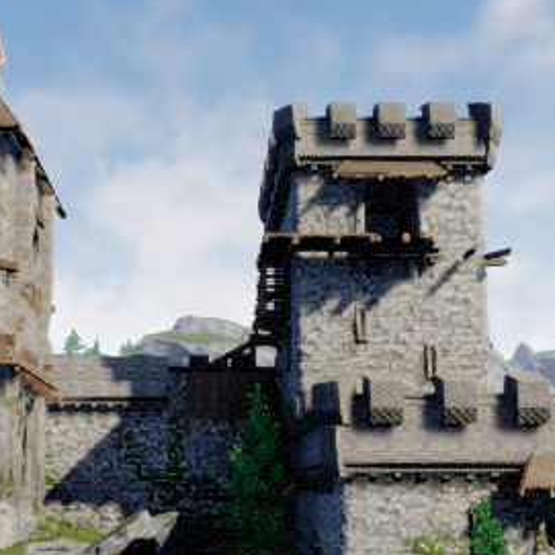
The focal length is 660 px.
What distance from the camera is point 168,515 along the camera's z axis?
29183mm

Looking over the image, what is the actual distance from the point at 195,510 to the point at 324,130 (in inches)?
889

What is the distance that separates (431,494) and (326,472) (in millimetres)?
4432

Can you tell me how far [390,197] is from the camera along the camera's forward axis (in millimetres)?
37682

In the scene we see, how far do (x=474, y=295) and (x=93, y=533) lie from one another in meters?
24.6

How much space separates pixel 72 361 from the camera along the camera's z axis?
3923 cm

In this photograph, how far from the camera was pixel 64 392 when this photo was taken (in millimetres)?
38564

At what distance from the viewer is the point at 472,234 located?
36419 millimetres

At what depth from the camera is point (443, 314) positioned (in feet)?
115

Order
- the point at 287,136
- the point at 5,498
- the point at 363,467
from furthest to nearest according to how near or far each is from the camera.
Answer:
the point at 287,136 > the point at 363,467 > the point at 5,498

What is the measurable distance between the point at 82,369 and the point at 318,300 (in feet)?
50.5

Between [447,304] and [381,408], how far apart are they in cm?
1024

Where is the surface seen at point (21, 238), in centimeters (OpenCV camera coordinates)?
(-1017, -149, 2593)

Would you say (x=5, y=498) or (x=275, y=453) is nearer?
(x=5, y=498)

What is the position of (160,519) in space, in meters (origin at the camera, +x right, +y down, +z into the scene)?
(-5.41, 11.19, 28.66)

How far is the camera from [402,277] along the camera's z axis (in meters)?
35.3

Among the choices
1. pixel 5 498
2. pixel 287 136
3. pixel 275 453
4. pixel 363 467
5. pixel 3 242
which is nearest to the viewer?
pixel 5 498

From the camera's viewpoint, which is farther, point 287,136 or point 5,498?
point 287,136

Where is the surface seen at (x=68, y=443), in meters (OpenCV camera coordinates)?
(-12.82, 10.08, 38.07)

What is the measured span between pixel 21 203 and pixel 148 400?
652 inches

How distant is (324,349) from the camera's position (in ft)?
110

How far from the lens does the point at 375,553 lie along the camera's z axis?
25.6 meters

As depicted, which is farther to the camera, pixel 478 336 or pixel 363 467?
pixel 478 336
